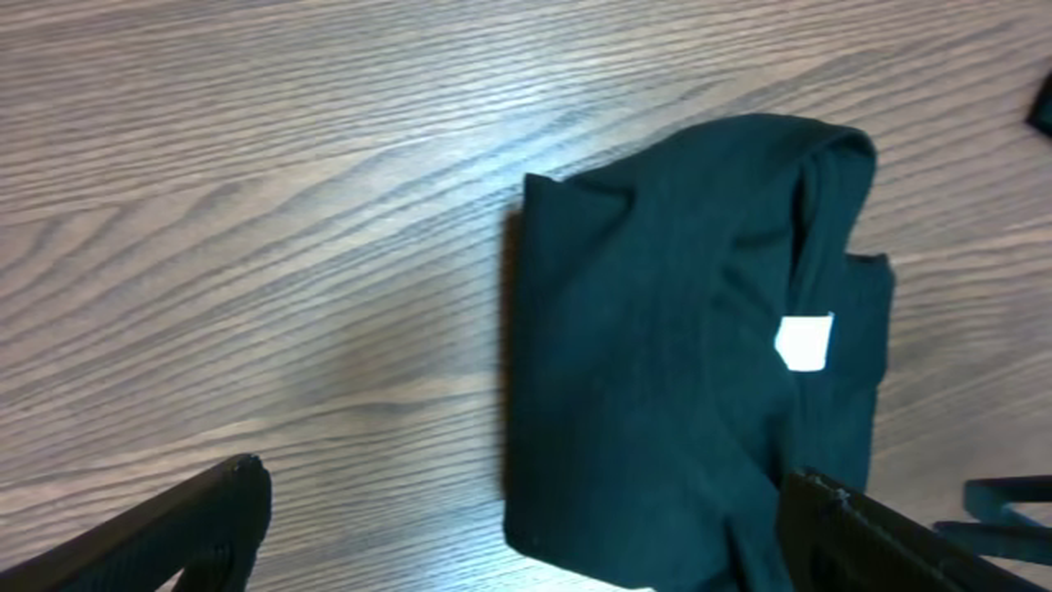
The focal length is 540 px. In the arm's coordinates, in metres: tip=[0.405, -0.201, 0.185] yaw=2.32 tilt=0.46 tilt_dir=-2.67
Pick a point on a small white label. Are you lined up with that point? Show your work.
Small white label: at (801, 339)
Going straight down, the gripper lands at: (478, 355)
Error right in the image ~ 0.153 m
Error up in the image ~ 0.012 m
Image right, in the arm's axes = (cos(yaw), sin(yaw)) = (cos(2.32), sin(2.32)) = (-0.681, 0.732)
Image up, in the arm's axes = (-sin(yaw), cos(yaw)) = (-0.732, -0.681)
Move = error right * image right + error up * image up = 0.153 * (-0.681, 0.732) + 0.012 * (-0.732, -0.681) = (-0.113, 0.104) m
New position = tip + move = (0.405, -0.201) + (-0.113, 0.104) = (0.292, -0.097) m
Length of the move = sqrt((-0.113)**2 + 0.104**2) = 0.154 m
Lined up (within 0.02 m)? 0.154 >= 0.02, so no
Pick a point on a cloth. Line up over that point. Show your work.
Cloth: at (684, 240)
Going straight down, the gripper lands at: (478, 355)
Error right in the image ~ 0.080 m
Error up in the image ~ 0.055 m
Image right, in the arm's axes = (cos(yaw), sin(yaw)) = (cos(2.32), sin(2.32)) = (-0.681, 0.732)
Image up, in the arm's axes = (-sin(yaw), cos(yaw)) = (-0.732, -0.681)
Move = error right * image right + error up * image up = 0.080 * (-0.681, 0.732) + 0.055 * (-0.732, -0.681) = (-0.095, 0.021) m
New position = tip + move = (0.405, -0.201) + (-0.095, 0.021) = (0.310, -0.180) m
Length of the move = sqrt((-0.095)**2 + 0.021**2) = 0.097 m
Lined up before moving (within 0.02 m)? 0.097 >= 0.02, so no
